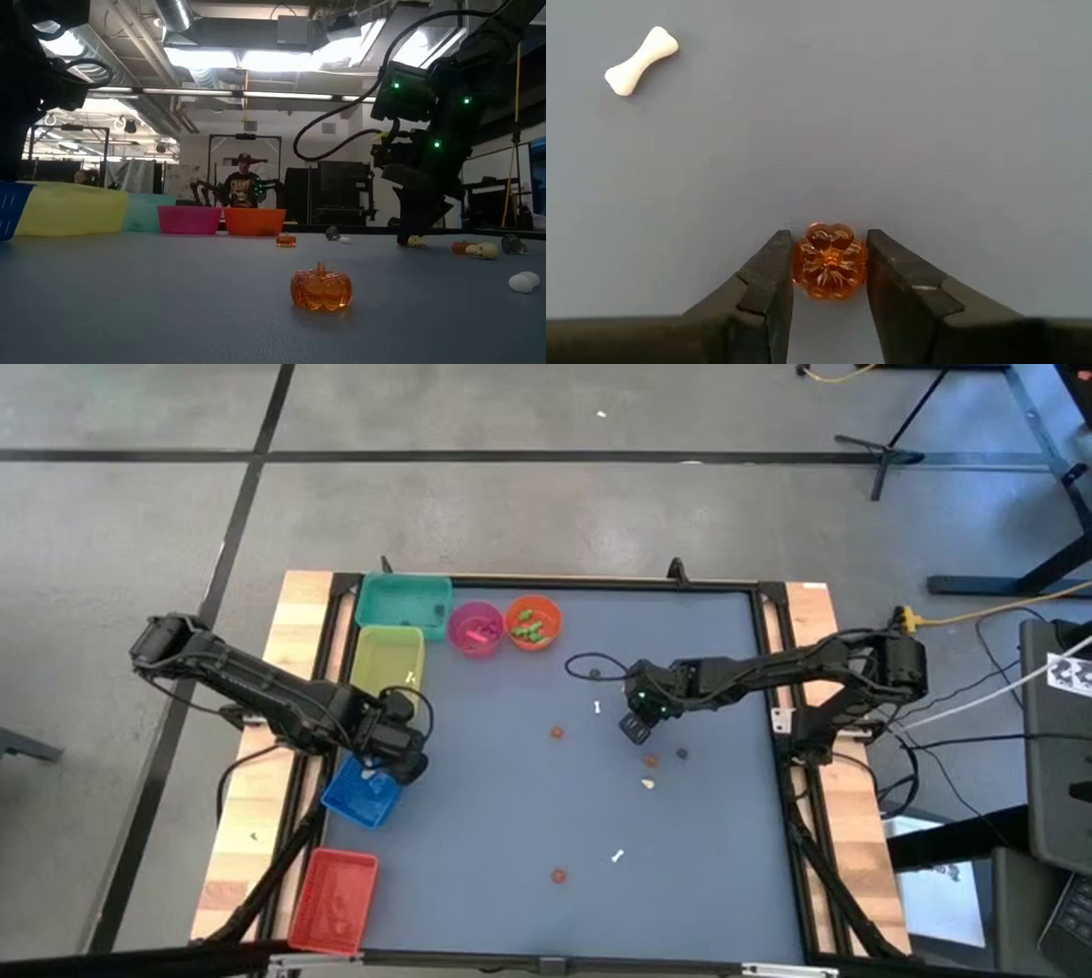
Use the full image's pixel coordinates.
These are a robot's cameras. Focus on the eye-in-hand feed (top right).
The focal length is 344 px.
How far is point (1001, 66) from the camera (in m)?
0.10
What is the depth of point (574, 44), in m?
0.10
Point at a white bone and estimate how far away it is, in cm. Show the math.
Location: (641, 60)
Endpoints: (611, 88), (669, 34)
Size in pixels = √((669 - 611)² + (88 - 34)²) = 79 px
Physical size ≈ 2.3 cm
Distance = focal length · physical size / size in pixels = 344 · 2.3 / 79 = 10.0 cm
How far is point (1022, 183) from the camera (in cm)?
10.0
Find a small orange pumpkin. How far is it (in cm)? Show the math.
Location: (831, 260)
Endpoints: (830, 224), (830, 298)
Size in pixels = 298 - 224 = 74 px
Physical size ≈ 2.0 cm
Distance = focal length · physical size / size in pixels = 344 · 2.0 / 74 = 9.3 cm
